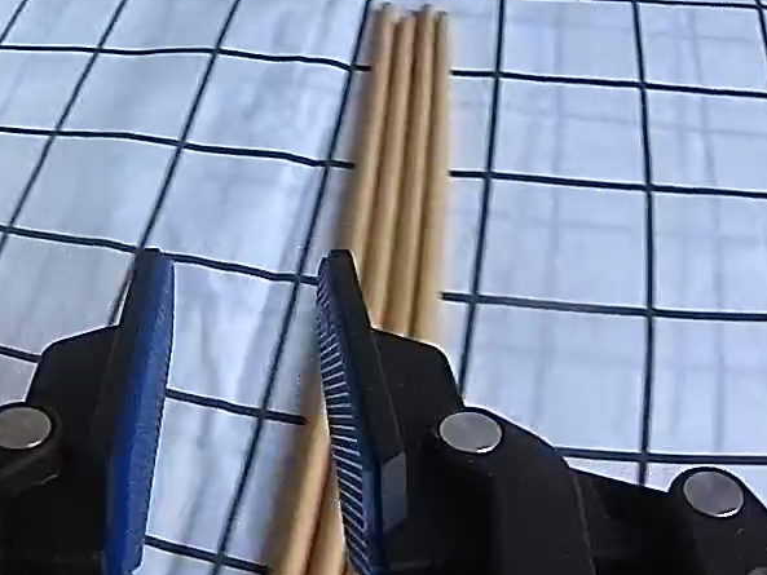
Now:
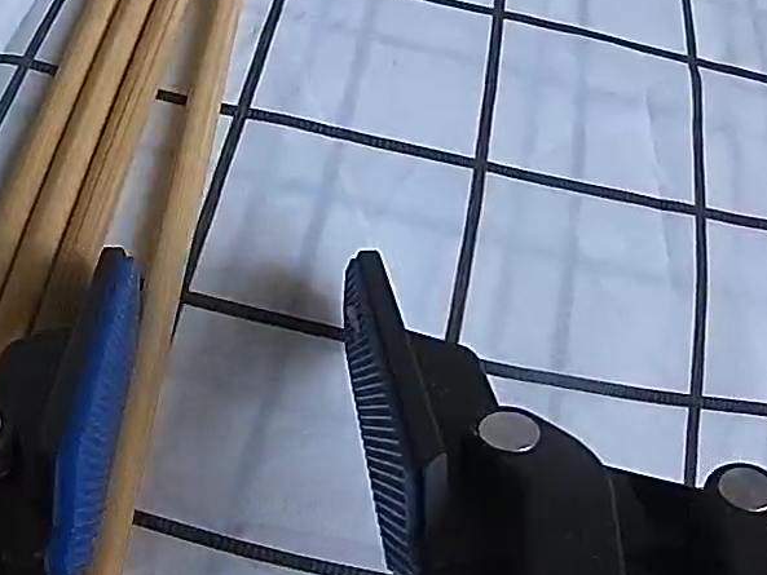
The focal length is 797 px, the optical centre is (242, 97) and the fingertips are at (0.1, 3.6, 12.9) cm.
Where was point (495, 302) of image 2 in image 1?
[671, 411]
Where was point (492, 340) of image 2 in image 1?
[670, 439]
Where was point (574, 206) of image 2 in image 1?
[719, 331]
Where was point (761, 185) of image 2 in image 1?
out of view
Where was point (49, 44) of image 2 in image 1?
[314, 262]
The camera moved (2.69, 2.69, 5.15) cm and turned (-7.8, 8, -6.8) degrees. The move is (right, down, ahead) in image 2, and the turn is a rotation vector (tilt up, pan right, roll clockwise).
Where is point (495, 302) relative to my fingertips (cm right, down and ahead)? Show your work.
Match in image 1: (671, 411)
Lens distortion: too large to triangulate
Depth ≈ 13.1 cm
Right of the camera ≈ 4.4 cm
Down from the camera ≈ 3.6 cm
From the fingertips = (right, down, depth) − fingertips = (4.4, 3.6, 13.1) − (0.1, 3.6, 12.9) = (4.3, 0.0, 0.2) cm
Between the fingers? maybe
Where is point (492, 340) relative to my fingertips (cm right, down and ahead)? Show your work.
Match in image 1: (670, 439)
Lens distortion: too large to triangulate
Depth ≈ 12.7 cm
Right of the camera ≈ 4.3 cm
Down from the camera ≈ 4.2 cm
From the fingertips = (right, down, depth) − fingertips = (4.3, 4.2, 12.7) − (0.1, 3.6, 12.9) = (4.2, 0.6, -0.2) cm
Between the fingers? maybe
